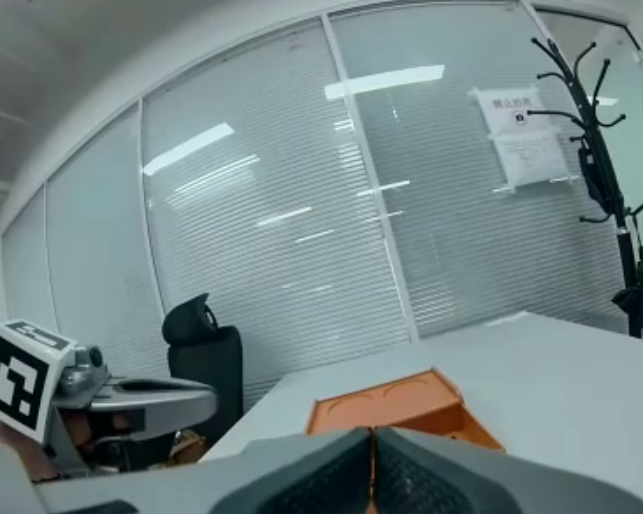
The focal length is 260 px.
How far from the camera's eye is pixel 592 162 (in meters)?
0.644

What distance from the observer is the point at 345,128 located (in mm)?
1085

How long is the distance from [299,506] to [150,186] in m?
1.594

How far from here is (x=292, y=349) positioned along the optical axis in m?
1.053

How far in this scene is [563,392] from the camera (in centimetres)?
30.0

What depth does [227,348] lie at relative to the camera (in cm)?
88.4

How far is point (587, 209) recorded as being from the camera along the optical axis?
0.817 m

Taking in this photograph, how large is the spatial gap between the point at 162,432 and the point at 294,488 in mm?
185

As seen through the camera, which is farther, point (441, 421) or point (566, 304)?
point (566, 304)

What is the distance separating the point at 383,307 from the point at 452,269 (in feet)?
1.018

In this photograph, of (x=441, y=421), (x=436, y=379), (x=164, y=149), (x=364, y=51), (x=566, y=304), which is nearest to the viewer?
(x=441, y=421)

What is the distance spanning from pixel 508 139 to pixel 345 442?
1.266m

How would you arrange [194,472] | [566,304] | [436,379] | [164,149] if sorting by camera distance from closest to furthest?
[194,472] → [436,379] → [566,304] → [164,149]

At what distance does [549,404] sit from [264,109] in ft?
4.691

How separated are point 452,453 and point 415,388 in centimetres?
40.0

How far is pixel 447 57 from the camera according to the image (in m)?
1.018

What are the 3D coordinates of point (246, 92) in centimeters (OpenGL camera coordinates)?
(-37.9, 80.2, -122.2)

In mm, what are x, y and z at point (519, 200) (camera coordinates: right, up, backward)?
(790, 256, -900)

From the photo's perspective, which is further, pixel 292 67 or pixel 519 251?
pixel 292 67

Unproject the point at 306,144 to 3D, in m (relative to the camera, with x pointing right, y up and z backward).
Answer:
(-0.071, 0.477, -1.116)

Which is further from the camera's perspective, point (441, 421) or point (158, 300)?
point (158, 300)

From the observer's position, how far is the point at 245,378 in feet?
3.574

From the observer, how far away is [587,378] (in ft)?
0.976
